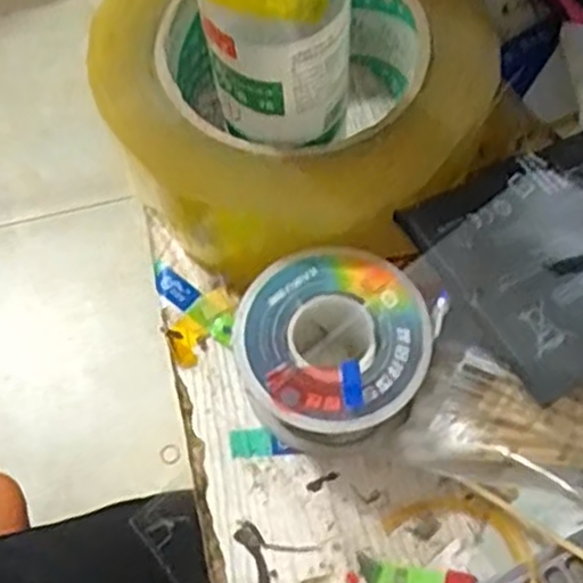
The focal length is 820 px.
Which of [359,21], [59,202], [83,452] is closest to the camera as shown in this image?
[359,21]

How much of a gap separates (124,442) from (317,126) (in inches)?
34.15

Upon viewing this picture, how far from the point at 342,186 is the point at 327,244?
0.059 feet

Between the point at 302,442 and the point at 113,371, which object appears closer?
the point at 302,442

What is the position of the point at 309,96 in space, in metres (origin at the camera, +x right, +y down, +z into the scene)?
(0.005, -0.053, 0.223)

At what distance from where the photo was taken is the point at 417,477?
0.24 m

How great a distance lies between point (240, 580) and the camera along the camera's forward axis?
0.23 meters

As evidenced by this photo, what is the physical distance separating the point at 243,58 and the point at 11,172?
105.6 cm

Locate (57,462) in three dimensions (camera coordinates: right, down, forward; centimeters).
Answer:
(-29.4, 21.6, 102.7)

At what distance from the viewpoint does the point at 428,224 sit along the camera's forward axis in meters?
0.23

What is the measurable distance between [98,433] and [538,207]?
2.940 ft

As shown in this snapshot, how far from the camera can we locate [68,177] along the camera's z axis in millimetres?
1180

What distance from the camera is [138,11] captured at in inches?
10.28

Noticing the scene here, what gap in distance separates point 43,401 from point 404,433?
912 mm

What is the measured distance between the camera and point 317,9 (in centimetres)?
19.9

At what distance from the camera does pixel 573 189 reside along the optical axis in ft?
0.80

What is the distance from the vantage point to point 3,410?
1.06 meters

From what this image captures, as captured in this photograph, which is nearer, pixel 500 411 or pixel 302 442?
pixel 500 411

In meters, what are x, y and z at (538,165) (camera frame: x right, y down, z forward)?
(0.073, -0.037, 0.245)

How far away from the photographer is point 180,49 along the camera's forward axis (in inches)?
10.83

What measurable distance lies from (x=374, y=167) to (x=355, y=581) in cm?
11.7

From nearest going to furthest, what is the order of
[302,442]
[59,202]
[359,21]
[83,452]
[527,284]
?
1. [527,284]
2. [302,442]
3. [359,21]
4. [83,452]
5. [59,202]

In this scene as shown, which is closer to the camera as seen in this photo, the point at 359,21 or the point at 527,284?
the point at 527,284
